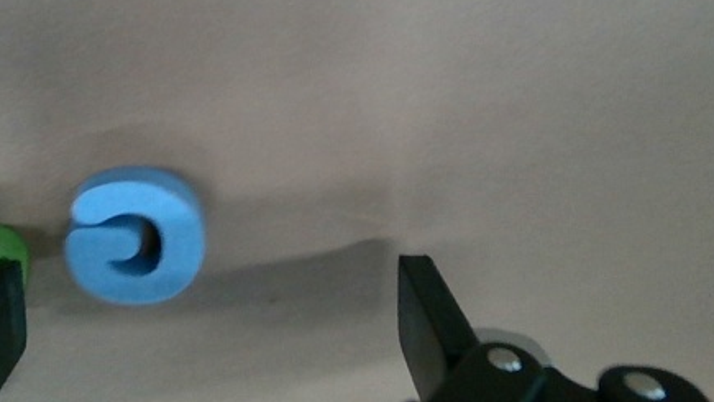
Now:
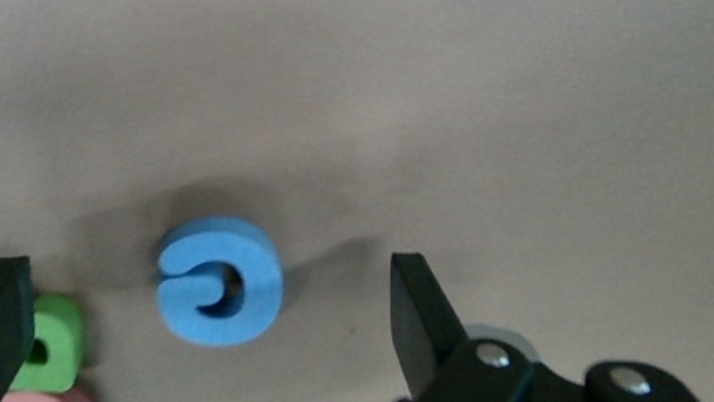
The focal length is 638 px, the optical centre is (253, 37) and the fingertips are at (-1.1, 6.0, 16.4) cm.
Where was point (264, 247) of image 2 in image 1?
[188, 205]
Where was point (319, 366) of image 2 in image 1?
[234, 335]
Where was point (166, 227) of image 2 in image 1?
[85, 172]
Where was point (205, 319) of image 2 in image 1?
[117, 274]
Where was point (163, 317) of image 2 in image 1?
[70, 268]
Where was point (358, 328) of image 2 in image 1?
[279, 298]
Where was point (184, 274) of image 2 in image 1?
[98, 225]
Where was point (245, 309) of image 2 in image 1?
[161, 268]
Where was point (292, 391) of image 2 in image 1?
[203, 358]
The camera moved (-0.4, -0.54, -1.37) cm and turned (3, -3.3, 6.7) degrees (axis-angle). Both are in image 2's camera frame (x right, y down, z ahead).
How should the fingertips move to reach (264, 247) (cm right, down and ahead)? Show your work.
Same point in image 1: (188, 205)
Lens distortion: small
Corrected for the turn = (188, 205) rotated by (-3, 3.3, -6.7) degrees = (246, 245)
Shift in x = 246 - 264 = -18 px
Pixels from centre = 246 - 253 = -7 px
Depth = (focal length * move right - pixels from centre * move ahead) / shift = (638 * (-0.4) - (-7) * (-1.37)) / (-18) = (-255.2 - 9.59) / (-18) = -264.79 / (-18) = 14.7 cm
Right of the camera = (x - centre x) * depth / focal length = (264 - 253) * 14.7 / 638 = 0.3 cm
Down from the camera = (y - centre y) * depth / focal length = (247 - 37) * 14.7 / 638 = 4.8 cm
Offset = (right, down, depth) - fingertips = (0.3, 4.8, 14.7) - (-1.1, 6.0, 16.4) = (1.4, -1.2, -1.7) cm
Between the fingers? maybe
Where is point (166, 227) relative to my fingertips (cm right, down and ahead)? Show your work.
Same point in image 1: (85, 172)
Lens distortion: small
Corrected for the turn = (85, 172) rotated by (-3, 3.3, -6.7) degrees = (140, 222)
Shift in x = 140 - 166 = -26 px
Pixels from centre = 140 - 253 = -113 px
Depth = (focal length * move right - pixels from centre * move ahead) / shift = (638 * (-0.4) - (-113) * (-1.37)) / (-26) = (-255.2 - 154.81) / (-26) = -410.01 / (-26) = 15.8 cm
Right of the camera = (x - centre x) * depth / focal length = (166 - 253) * 15.8 / 638 = -2.2 cm
Down from the camera = (y - centre y) * depth / focal length = (227 - 37) * 15.8 / 638 = 4.7 cm
Offset = (right, down, depth) - fingertips = (-2.2, 4.7, 15.8) - (-1.1, 6.0, 16.4) = (-1.1, -1.3, -0.6) cm
Between the fingers? maybe
